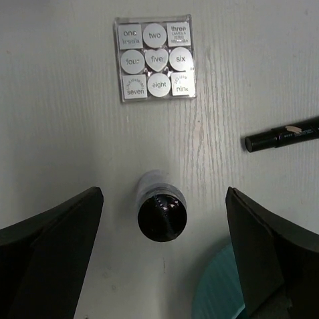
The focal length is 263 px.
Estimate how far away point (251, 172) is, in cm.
25.0
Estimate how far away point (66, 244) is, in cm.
10.2
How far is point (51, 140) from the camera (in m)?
0.227
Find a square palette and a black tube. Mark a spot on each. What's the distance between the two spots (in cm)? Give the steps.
Square palette: pixel (156, 58), depth ≈ 22.2 cm
Black tube: pixel (299, 131), depth ≈ 23.3 cm
Gap in the image plane ≈ 14.1 cm
Depth gap = 23.3 - 22.2 = 1.1 cm
Straight-line distance = sqrt(gap in the image plane^2 + depth gap^2) = sqrt(14.1^2 + 1.1^2) = 14.1 cm
